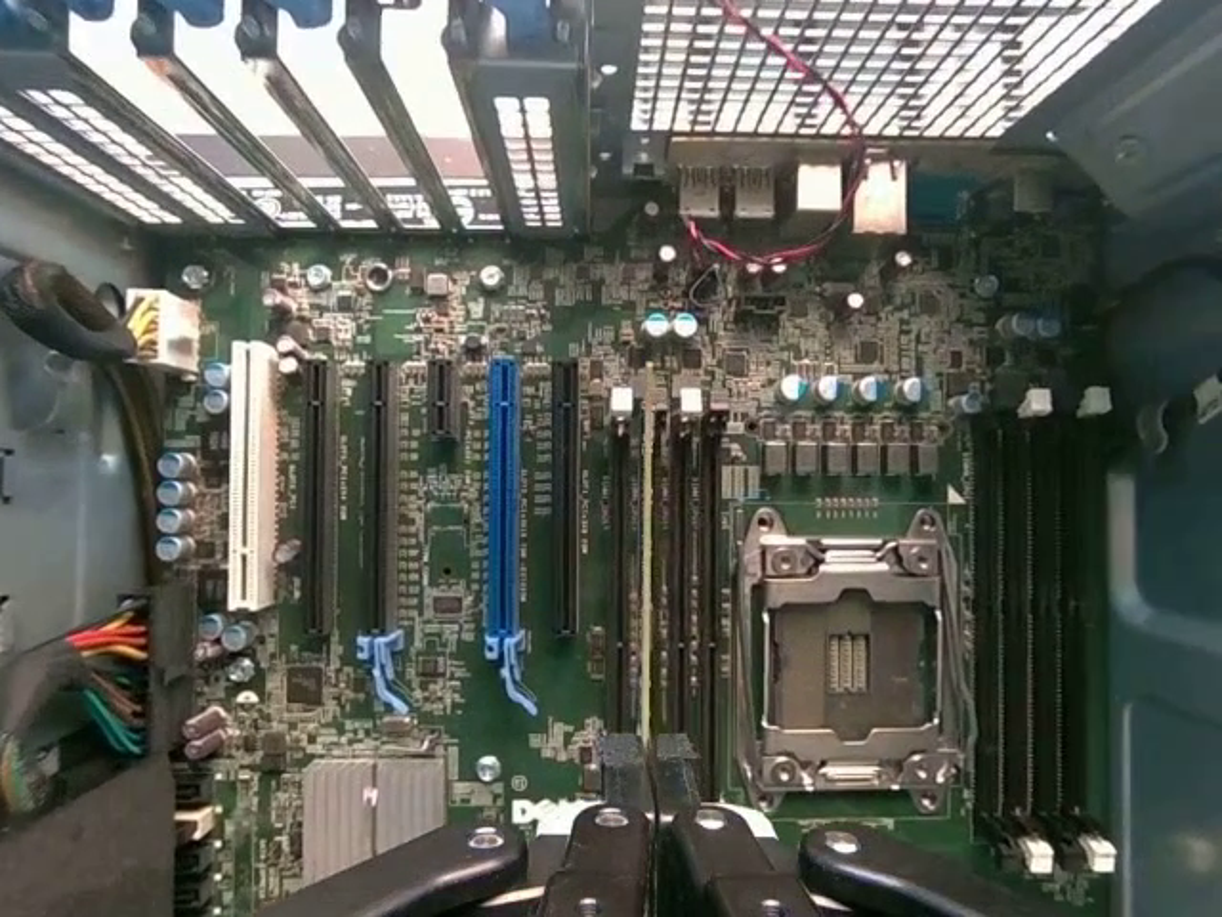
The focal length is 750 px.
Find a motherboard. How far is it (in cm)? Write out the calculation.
Location: (510, 505)
Edge pixels: (172, 566), (1098, 558)
Span in pixels = √((1098 - 172)² + (566 - 558)²) = 926 px
Physical span ≈ 31.5 cm
Depth = focal length × physical span / span in pixels = 750 × 31.5 / 926 = 25.5 cm
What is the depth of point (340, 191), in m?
0.218
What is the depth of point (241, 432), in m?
0.238
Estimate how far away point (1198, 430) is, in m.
0.223
